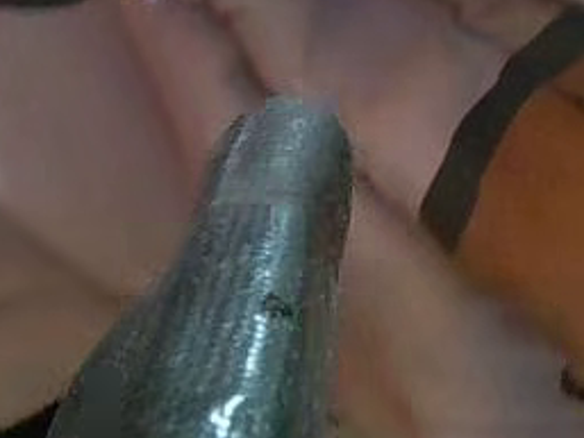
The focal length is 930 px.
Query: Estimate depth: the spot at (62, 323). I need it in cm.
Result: 24.7 cm
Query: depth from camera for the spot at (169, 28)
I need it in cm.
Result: 19.8 cm
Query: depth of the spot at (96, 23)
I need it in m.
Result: 0.220 m
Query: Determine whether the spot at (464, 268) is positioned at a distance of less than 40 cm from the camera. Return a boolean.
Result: true
